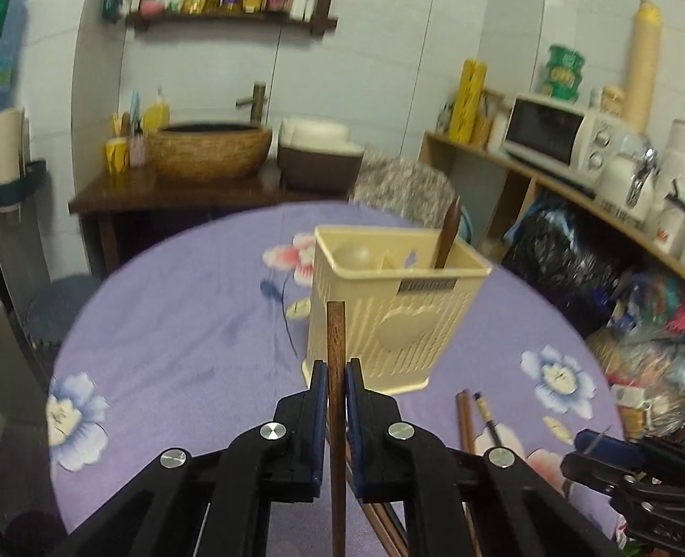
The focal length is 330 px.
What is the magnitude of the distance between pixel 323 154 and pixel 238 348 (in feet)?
1.89

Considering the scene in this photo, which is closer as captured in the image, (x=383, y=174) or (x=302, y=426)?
(x=302, y=426)

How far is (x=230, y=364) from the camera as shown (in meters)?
0.31

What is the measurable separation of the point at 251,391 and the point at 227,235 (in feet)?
1.09

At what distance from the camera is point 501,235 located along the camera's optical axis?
1206 mm

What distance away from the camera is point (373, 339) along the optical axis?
0.26 metres

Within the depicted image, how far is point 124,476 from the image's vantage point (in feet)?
0.59

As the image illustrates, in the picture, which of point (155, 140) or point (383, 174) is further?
point (383, 174)

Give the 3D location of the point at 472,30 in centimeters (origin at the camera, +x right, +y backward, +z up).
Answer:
(60.5, -107.6, 114.9)

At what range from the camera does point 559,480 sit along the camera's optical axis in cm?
23.6

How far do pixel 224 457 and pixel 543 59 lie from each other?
1.42 metres

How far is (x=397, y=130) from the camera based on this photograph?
1.28m

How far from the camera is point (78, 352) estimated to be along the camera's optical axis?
265 millimetres

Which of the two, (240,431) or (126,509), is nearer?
(126,509)

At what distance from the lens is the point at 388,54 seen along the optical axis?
107.6cm

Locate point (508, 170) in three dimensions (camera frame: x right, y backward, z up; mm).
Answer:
(638, -1083, 419)

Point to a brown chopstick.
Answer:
[336, 353]

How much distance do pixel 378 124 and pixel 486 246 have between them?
2.210 ft
